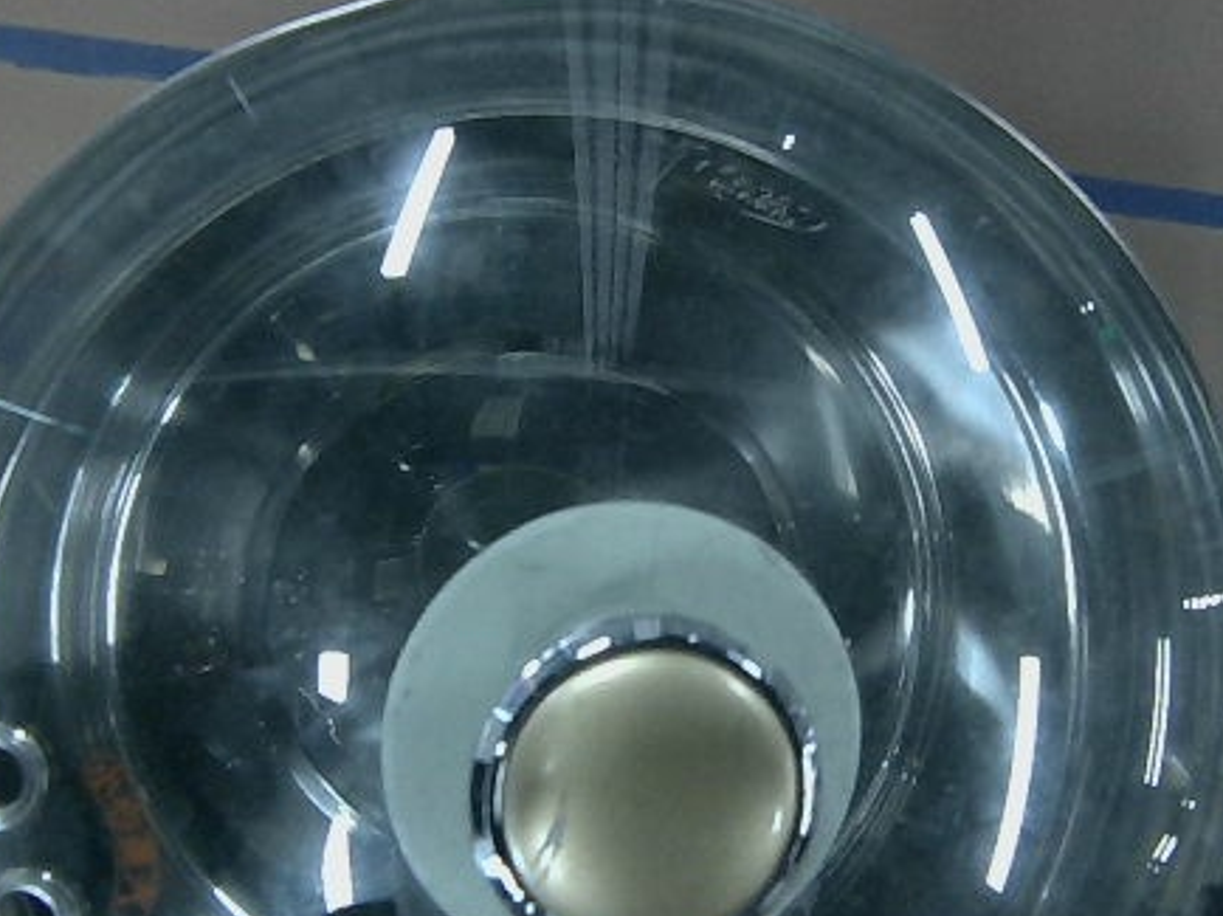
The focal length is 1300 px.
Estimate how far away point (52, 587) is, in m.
0.23
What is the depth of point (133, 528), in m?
0.25
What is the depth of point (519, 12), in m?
0.21
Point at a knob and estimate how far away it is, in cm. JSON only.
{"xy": [646, 796], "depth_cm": 16.1}
